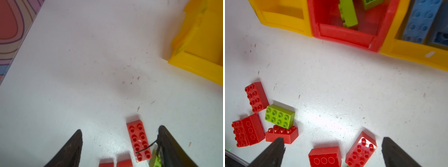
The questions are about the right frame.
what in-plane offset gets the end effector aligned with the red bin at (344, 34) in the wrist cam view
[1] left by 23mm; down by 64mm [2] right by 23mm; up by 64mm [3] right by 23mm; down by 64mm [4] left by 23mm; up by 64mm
[2] right by 23mm; up by 64mm
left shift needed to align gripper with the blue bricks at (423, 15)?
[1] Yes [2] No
[2] No
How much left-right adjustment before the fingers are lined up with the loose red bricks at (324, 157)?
Left by 14mm
